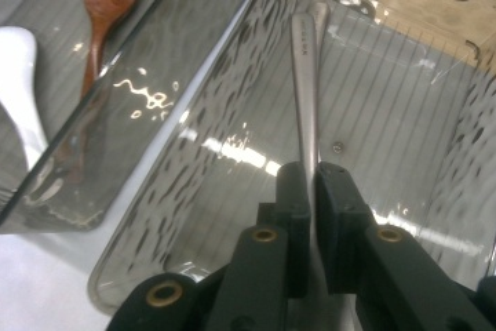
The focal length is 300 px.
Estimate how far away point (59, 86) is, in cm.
21.8
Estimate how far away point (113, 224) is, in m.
0.20
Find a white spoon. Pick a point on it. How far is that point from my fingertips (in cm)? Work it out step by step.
Where the fingertips would meet: at (307, 183), depth ~ 11.2 cm
White spoon: at (13, 37), depth ~ 20.9 cm
Forward = object depth - fingertip depth = 20.9 - 11.2 = 9.7 cm
Right of the fingertips ~ -19.8 cm
Down from the fingertips ~ -9.6 cm
Straight-line distance = sqrt(forward**2 + right**2 + down**2) = sqrt(9.7**2 + (-19.8)**2 + (-9.6)**2) = 24.0 cm
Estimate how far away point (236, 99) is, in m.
0.20
